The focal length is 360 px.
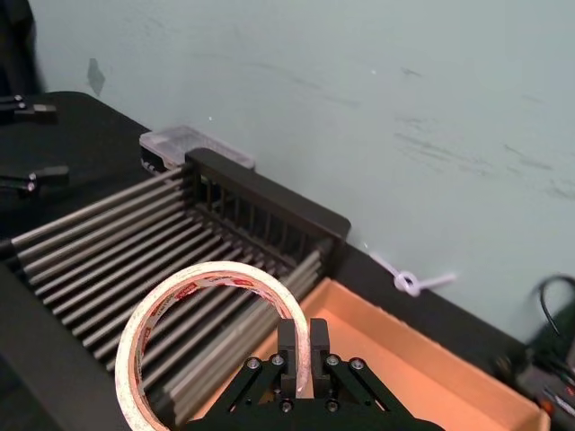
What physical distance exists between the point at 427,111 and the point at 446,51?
0.052 m

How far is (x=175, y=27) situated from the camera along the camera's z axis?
1.651ft

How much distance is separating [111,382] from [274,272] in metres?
0.213

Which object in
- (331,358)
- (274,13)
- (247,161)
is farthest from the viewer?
(247,161)

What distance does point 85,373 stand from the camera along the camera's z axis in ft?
0.651

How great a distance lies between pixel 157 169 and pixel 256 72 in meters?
0.204

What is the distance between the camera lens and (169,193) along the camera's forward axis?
0.413 metres

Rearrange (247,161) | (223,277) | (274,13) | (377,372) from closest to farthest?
(223,277) → (377,372) → (274,13) → (247,161)

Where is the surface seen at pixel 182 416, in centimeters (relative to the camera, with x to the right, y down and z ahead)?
(-6.9, 12.6, 22.6)

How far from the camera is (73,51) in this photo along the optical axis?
733 mm

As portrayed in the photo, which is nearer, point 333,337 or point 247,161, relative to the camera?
point 333,337

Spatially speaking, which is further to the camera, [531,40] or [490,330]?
[490,330]

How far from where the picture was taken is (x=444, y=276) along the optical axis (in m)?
0.388

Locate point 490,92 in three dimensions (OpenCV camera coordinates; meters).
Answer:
(0.167, -0.107, 0.290)

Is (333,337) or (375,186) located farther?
(375,186)

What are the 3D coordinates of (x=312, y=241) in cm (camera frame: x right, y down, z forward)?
(2.2, 2.1, 35.2)

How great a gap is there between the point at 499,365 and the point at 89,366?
336 millimetres

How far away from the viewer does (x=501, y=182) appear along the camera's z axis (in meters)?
0.312

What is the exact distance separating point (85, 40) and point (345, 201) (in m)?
0.622

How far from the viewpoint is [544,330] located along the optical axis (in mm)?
338

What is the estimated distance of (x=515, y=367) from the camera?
0.306 m

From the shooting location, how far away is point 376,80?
0.348 metres

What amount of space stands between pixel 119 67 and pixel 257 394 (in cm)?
68.5
